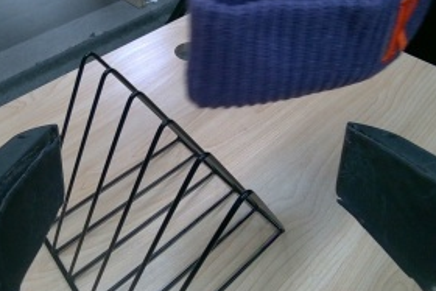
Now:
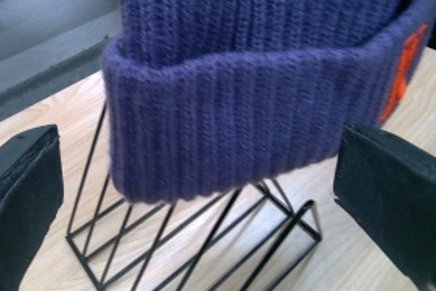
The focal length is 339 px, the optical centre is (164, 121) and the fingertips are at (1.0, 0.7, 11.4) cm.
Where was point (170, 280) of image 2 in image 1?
[128, 277]
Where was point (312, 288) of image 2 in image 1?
[273, 277]
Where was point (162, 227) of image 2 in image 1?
[119, 228]
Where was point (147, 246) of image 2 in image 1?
[108, 243]
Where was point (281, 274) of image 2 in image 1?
[243, 264]
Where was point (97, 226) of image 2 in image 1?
[65, 222]
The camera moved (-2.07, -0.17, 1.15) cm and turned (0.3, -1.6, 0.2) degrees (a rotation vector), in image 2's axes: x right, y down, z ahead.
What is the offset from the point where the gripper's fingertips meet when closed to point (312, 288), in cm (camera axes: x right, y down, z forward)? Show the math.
In image 1: (273, 277)
Lens distortion: small
Without the rotation = (273, 277) rotated by (-0.3, 1.6, -0.2) degrees = (284, 280)
Disparity in x = 284 - 312 = -28 px
Pixels from centre = 284 - 164 = 120 px
Depth = (focal length * move right - pixels from centre * move ahead) / disparity = (339 * (-2.07) - 120 * 1.15) / (-28) = (-701.73 - 138) / (-28) = -839.73 / (-28) = 30.0 cm
Right of the camera ≈ 13.2 cm
Down from the camera ≈ 14.9 cm
Offset = (right, down, depth) - fingertips = (13.2, 14.9, 30.0) - (1.0, 0.7, 11.4) = (12.2, 14.2, 18.6) cm
Between the fingers? no
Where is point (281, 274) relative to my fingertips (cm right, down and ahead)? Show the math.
In image 1: (243, 264)
Lens distortion: small
Without the rotation = (243, 264) rotated by (-0.3, 1.6, -0.2) degrees = (254, 267)
Disparity in x = 254 - 281 = -27 px
Pixels from centre = 254 - 164 = 90 px
Depth = (focal length * move right - pixels from centre * move ahead) / disparity = (339 * (-2.07) - 90 * 1.15) / (-27) = (-701.73 - 103.5) / (-27) = -805.23 / (-27) = 29.8 cm
Right of the camera ≈ 10.4 cm
Down from the camera ≈ 13.6 cm
Offset = (right, down, depth) - fingertips = (10.4, 13.6, 29.8) - (1.0, 0.7, 11.4) = (9.4, 12.9, 18.4) cm
Between the fingers? no
